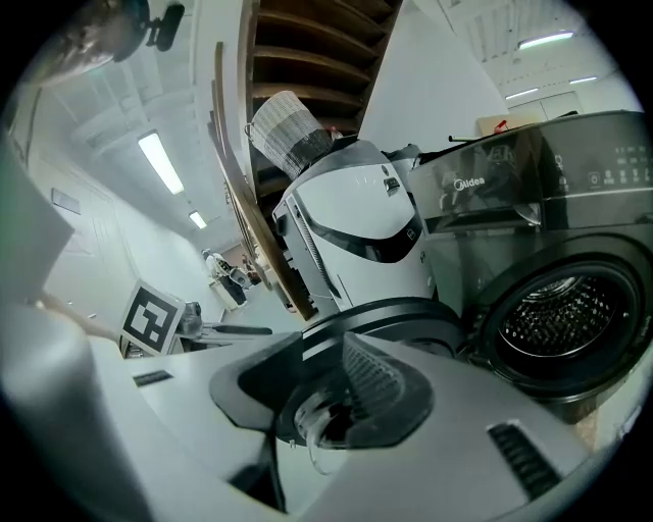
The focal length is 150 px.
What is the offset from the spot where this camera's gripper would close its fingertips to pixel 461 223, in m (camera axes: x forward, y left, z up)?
(0.097, -0.227, 0.109)

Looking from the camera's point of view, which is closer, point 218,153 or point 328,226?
point 328,226

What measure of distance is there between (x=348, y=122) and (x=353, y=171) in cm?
143.4

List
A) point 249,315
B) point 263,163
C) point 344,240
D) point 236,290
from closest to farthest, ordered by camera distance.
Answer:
point 344,240, point 263,163, point 249,315, point 236,290

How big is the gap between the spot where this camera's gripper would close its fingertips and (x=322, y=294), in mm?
796

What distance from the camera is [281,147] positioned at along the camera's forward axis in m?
0.690

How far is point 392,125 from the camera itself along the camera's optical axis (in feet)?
3.881

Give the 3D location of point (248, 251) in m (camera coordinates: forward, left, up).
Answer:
(2.966, 1.641, 0.136)

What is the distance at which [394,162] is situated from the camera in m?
0.938

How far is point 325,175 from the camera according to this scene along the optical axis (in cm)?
52.8

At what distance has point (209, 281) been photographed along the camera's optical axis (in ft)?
10.383

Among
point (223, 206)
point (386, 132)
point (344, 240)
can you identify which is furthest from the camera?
point (223, 206)

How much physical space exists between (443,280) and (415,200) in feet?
0.595

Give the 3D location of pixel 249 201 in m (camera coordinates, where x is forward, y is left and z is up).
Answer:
(1.313, 0.741, 0.534)

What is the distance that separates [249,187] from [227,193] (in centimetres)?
250.8

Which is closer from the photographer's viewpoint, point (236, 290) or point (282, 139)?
point (282, 139)

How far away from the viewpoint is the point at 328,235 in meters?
0.630

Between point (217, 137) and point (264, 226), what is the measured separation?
1.069 m

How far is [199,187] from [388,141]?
3236mm

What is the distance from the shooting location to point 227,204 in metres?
3.596

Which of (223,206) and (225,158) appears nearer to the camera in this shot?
(225,158)

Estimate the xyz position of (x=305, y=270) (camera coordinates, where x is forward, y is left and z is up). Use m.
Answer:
(0.906, 0.134, -0.076)

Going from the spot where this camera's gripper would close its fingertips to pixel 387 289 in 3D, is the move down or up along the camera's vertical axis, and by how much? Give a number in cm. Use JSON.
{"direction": "down", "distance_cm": 7.3}

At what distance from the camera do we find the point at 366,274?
23.48 inches

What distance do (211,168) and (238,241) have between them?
3.568 meters

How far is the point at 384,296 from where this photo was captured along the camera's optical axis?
60.5cm

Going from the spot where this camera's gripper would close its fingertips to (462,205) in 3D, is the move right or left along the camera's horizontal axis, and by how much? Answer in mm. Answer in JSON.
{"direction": "right", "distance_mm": 218}
